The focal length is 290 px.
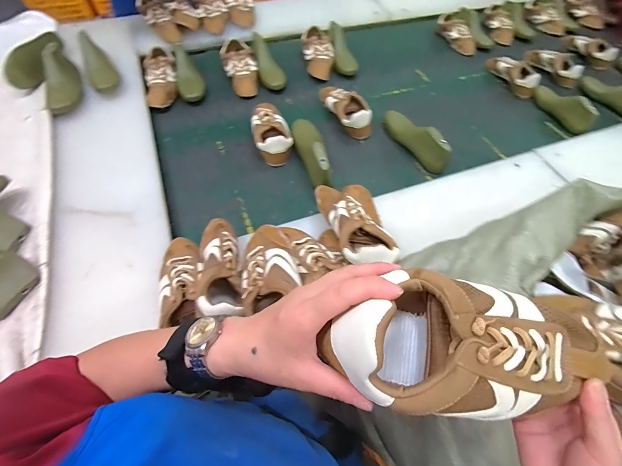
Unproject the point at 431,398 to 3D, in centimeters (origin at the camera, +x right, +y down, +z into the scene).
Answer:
(8.0, 11.0, 19.4)

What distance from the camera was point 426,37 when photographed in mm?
1247

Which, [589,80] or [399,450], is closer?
[399,450]

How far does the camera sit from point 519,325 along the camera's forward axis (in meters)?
0.227

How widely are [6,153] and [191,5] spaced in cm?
80.8

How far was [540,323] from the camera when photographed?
231 millimetres

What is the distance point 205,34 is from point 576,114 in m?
1.293

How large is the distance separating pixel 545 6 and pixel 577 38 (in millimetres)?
267

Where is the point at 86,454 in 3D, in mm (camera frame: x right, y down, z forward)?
(-132, 130, 172)

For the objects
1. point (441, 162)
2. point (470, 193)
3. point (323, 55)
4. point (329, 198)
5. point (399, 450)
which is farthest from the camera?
point (323, 55)

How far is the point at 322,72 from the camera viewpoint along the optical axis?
1.022 metres

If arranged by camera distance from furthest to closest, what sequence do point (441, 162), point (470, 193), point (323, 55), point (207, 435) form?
point (323, 55), point (441, 162), point (470, 193), point (207, 435)

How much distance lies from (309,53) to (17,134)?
90.0 cm

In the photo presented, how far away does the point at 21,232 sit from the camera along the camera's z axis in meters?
0.599

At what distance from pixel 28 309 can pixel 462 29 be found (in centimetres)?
164.2

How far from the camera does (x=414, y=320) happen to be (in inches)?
9.96

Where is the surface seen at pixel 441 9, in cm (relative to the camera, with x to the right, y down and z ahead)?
(57.5, -98.8, 128.9)

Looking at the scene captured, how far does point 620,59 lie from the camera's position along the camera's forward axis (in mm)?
1183

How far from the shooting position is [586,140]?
2.876 ft

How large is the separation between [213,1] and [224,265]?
1108mm

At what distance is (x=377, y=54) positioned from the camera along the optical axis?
116.3 centimetres

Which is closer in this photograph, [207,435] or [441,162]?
[207,435]

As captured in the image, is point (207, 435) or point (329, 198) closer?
point (207, 435)
